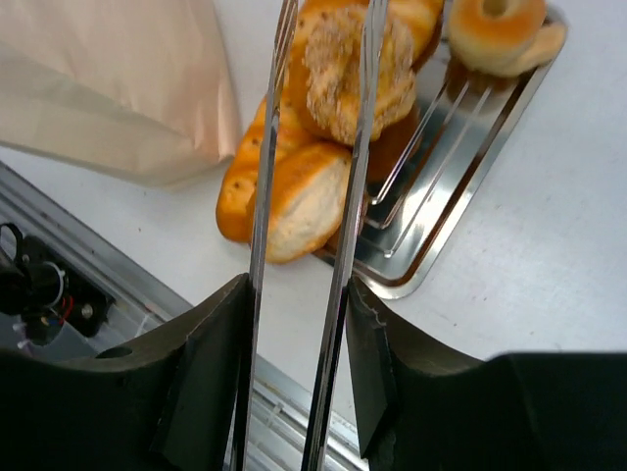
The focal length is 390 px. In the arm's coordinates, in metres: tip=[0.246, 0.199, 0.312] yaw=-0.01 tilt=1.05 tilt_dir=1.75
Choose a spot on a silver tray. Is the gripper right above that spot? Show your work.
Silver tray: at (416, 208)
Going straight down, the gripper lands at: (390, 290)
Gap right in the picture ≈ 0.030 m
Gap up in the picture ≈ 0.089 m
Picture right, in the arm's axes = (cos(yaw), sin(yaw)) = (cos(-0.01), sin(-0.01)) = (1.000, -0.010)
Picture up, in the arm's axes = (-sin(yaw), cos(yaw)) = (0.010, 1.000)
Move = gap right * picture right + gap up * picture up = 0.030 * (1.000, -0.010) + 0.089 * (0.010, 1.000) = (0.031, 0.089) m
New position = tip + move = (0.246, 0.199) + (0.031, 0.089) = (0.277, 0.288) m
Distance to move = sqrt(0.031^2 + 0.089^2) = 0.094 m
Lined up (within 0.02 m)? 0.094 >= 0.02, so no
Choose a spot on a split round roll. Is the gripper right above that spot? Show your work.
Split round roll: at (500, 38)
Going straight down, the gripper lands at: (390, 290)
Gap right in the picture ≈ 0.112 m
Gap up in the picture ≈ 0.222 m
Picture right, in the arm's axes = (cos(yaw), sin(yaw)) = (cos(-0.01), sin(-0.01)) = (1.000, -0.010)
Picture up, in the arm's axes = (-sin(yaw), cos(yaw)) = (0.010, 1.000)
Move = gap right * picture right + gap up * picture up = 0.112 * (1.000, -0.010) + 0.222 * (0.010, 1.000) = (0.114, 0.221) m
New position = tip + move = (0.246, 0.199) + (0.114, 0.221) = (0.360, 0.420) m
Distance to move = sqrt(0.114^2 + 0.221^2) = 0.249 m
Lined up (within 0.02 m)? 0.249 >= 0.02, so no
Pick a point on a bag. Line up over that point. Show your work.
Bag: at (116, 88)
Going straight down, the gripper lands at: (390, 290)
Gap right in the picture ≈ -0.187 m
Gap up in the picture ≈ 0.157 m
Picture right, in the arm's axes = (cos(yaw), sin(yaw)) = (cos(-0.01), sin(-0.01)) = (1.000, -0.010)
Picture up, in the arm's axes = (-sin(yaw), cos(yaw)) = (0.010, 1.000)
Move = gap right * picture right + gap up * picture up = -0.187 * (1.000, -0.010) + 0.157 * (0.010, 1.000) = (-0.185, 0.159) m
New position = tip + move = (0.246, 0.199) + (-0.185, 0.159) = (0.061, 0.358) m
Distance to move = sqrt((-0.185)^2 + 0.159^2) = 0.244 m
Lined up before moving (within 0.02 m)? 0.244 >= 0.02, so no
